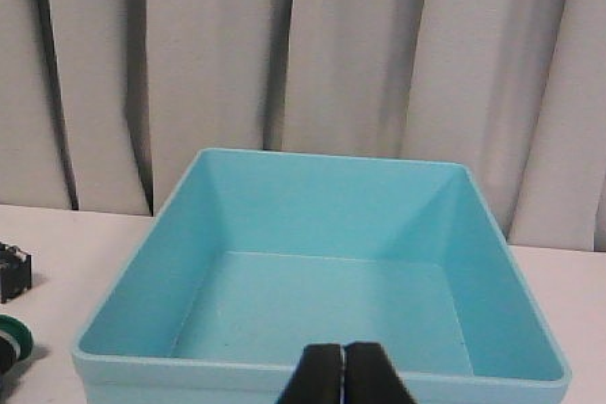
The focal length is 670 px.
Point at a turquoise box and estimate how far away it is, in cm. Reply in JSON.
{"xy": [319, 330], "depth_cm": 51.2}
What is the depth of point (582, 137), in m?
0.617
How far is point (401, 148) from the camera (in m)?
0.634
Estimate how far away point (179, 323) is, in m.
0.500
